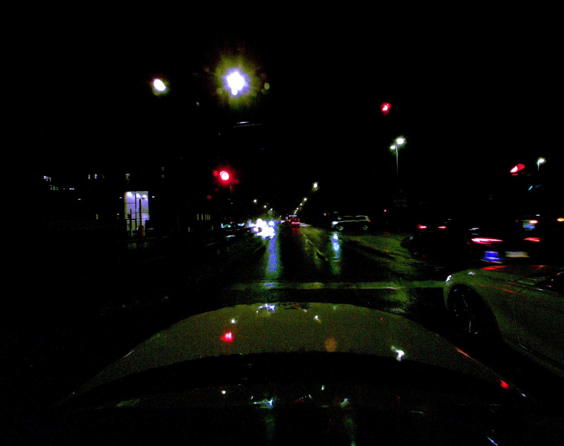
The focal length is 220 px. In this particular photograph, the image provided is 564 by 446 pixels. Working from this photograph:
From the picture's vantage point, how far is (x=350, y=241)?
1515cm

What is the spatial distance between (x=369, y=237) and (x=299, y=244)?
22.9 ft

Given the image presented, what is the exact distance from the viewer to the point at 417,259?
25.9 feet

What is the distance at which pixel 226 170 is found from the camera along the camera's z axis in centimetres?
893

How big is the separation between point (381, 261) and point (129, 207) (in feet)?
102

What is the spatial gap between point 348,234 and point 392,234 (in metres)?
3.93

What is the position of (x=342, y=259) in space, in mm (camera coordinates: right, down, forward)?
(2328, 1391, 8231)

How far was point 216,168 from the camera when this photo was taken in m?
8.92

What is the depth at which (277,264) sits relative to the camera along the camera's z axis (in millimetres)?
7759

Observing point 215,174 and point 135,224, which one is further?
point 135,224

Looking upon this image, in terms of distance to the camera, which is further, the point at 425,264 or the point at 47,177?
the point at 425,264

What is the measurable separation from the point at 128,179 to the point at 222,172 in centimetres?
4493

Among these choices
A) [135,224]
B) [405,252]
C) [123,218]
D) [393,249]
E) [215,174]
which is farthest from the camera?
[135,224]

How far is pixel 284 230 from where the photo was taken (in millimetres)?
42483

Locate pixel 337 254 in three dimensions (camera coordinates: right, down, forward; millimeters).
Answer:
(2508, 1390, 9670)

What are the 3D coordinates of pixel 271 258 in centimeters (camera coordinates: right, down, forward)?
(-42, 146, 905)

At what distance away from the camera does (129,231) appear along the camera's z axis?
27.8 meters

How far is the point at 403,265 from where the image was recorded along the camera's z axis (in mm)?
7060

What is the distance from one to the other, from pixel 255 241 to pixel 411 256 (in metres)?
8.62

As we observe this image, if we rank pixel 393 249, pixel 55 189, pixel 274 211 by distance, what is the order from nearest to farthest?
1. pixel 55 189
2. pixel 393 249
3. pixel 274 211

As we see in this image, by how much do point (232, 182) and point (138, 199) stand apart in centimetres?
2606

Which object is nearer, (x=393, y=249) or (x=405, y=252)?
(x=405, y=252)

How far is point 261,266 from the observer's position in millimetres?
7734
